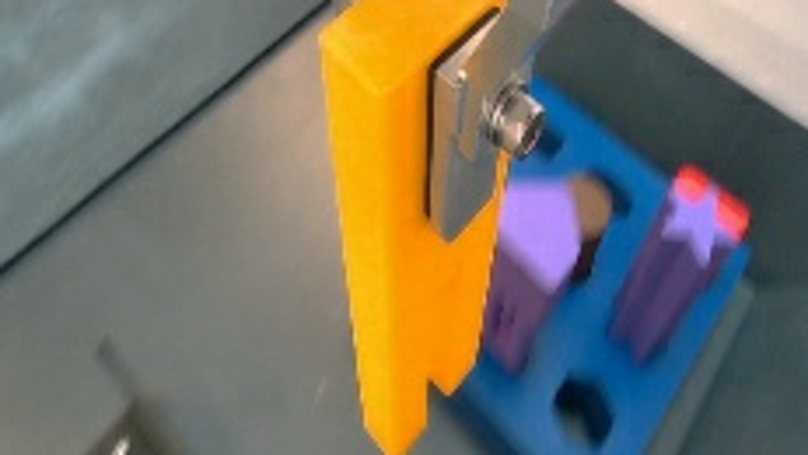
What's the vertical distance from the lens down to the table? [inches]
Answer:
The camera is 16.0 inches above the table.
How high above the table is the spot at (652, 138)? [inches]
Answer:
Measured up from the table, the spot at (652, 138) is at 1.5 inches.
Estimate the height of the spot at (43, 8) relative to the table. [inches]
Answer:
Relative to the table, the height of the spot at (43, 8) is 3.6 inches.
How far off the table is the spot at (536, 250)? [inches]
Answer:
Measured up from the table, the spot at (536, 250) is at 5.9 inches.
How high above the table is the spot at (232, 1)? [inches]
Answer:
Measured up from the table, the spot at (232, 1) is at 1.5 inches.
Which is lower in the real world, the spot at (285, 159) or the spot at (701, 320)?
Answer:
The one that's lower is the spot at (285, 159).
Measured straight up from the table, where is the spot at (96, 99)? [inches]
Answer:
Measured up from the table, the spot at (96, 99) is at 1.6 inches.
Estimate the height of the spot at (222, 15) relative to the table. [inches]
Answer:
Measured up from the table, the spot at (222, 15) is at 1.5 inches.
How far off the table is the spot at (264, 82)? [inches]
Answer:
Measured up from the table, the spot at (264, 82) is at 0.0 inches.
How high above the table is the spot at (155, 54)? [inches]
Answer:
Measured up from the table, the spot at (155, 54) is at 1.6 inches.
